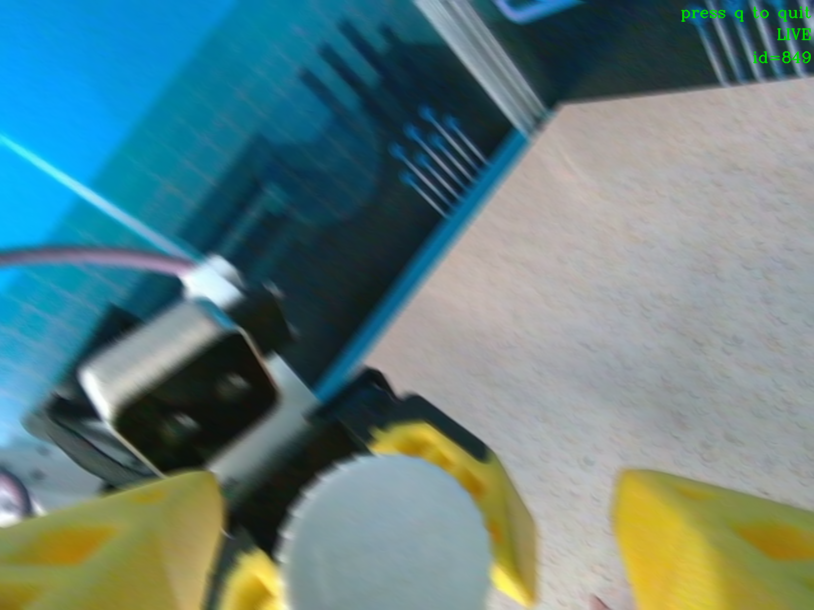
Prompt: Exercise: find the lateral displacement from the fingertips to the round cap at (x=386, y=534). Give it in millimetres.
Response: 6 left

